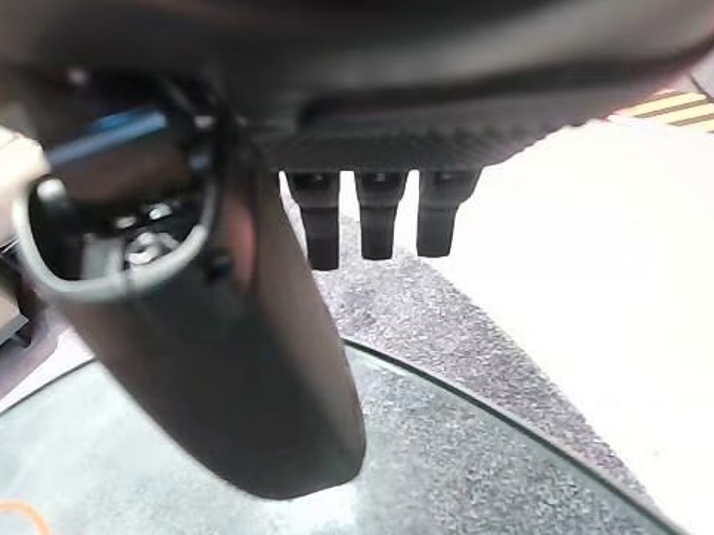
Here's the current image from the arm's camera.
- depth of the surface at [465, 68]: 5.2 cm.
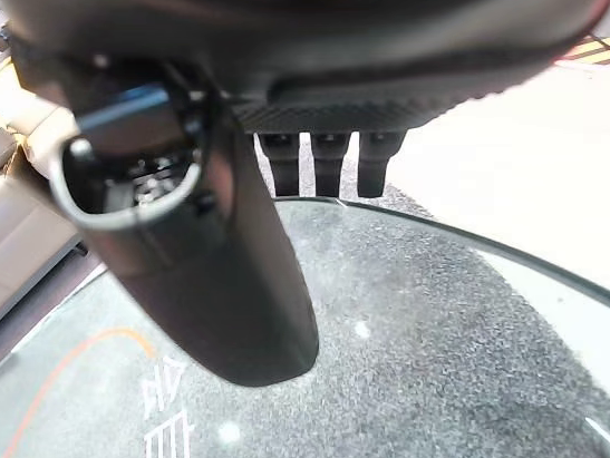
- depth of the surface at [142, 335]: 15.5 cm.
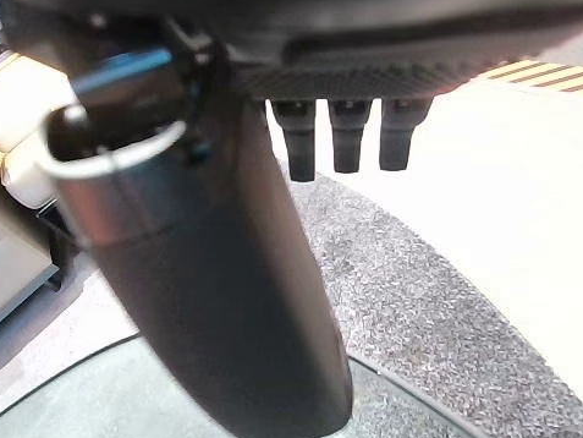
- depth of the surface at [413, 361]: 42.3 cm.
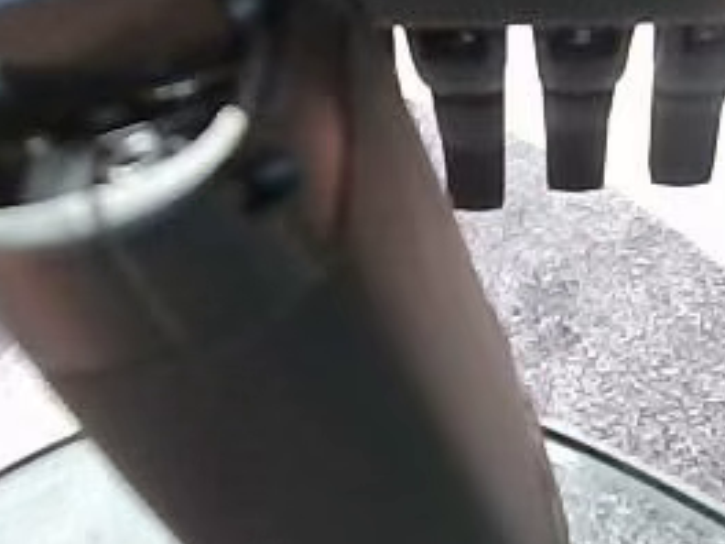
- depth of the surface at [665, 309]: 51.7 cm.
